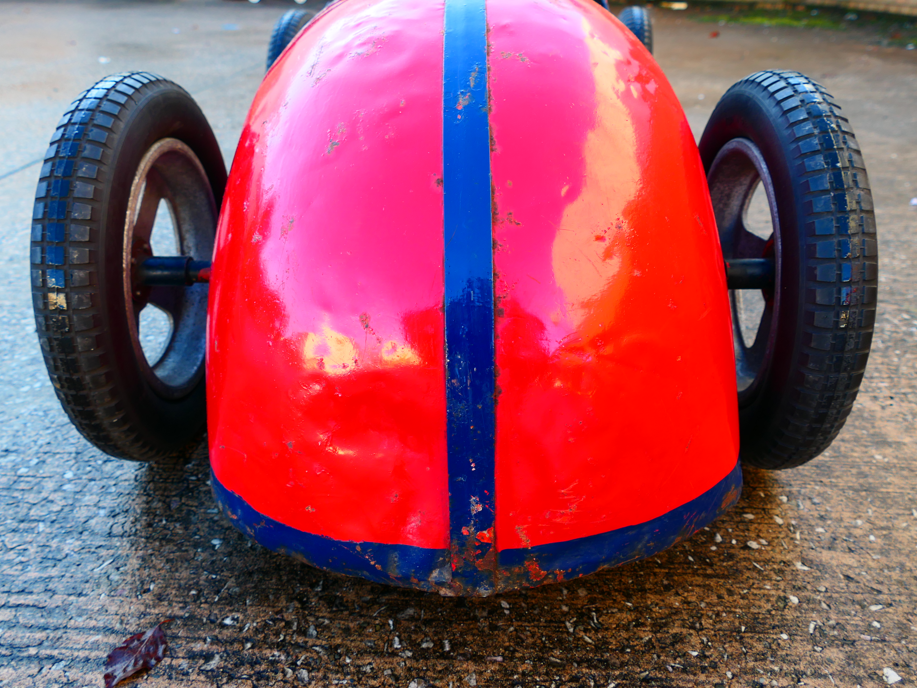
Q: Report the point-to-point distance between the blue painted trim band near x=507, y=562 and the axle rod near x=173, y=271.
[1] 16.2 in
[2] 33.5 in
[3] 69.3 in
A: 1
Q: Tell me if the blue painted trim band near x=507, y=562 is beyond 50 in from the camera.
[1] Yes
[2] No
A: 2
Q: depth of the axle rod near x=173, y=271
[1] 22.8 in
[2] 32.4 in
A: 2
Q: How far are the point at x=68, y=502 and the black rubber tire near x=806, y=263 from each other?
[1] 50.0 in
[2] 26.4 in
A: 2
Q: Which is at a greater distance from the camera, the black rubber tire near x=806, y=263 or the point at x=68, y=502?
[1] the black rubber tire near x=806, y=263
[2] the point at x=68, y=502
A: 2
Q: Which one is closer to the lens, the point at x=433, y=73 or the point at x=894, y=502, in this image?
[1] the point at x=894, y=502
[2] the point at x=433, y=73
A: 2
